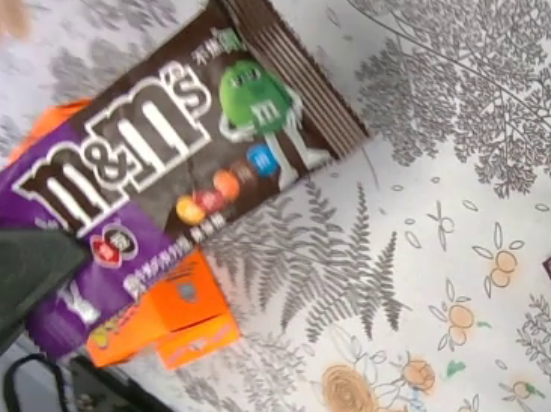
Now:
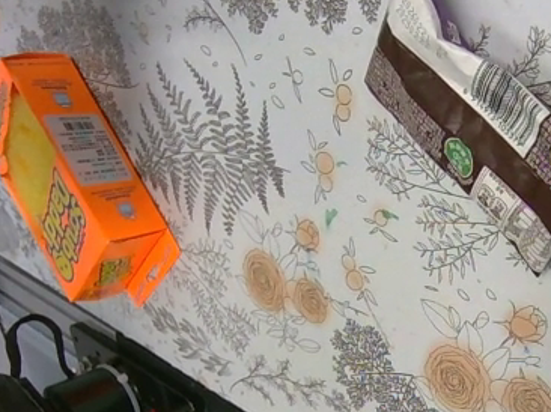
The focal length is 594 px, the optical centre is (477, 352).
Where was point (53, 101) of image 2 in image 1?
hidden
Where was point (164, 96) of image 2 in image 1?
hidden
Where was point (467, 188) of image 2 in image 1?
out of view
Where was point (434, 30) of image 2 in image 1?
out of view
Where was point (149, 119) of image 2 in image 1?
hidden
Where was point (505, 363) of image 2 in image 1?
out of view
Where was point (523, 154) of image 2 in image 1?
out of view
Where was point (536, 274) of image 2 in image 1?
out of view
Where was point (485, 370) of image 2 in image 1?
out of view
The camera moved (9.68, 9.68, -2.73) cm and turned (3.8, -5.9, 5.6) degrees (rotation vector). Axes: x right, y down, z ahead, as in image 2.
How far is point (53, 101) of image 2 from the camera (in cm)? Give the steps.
In image 1: hidden, so can't triangulate
Estimated depth ≈ 37.6 cm
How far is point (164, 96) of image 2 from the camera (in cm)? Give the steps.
In image 1: hidden, so can't triangulate
Estimated depth ≈ 35.2 cm
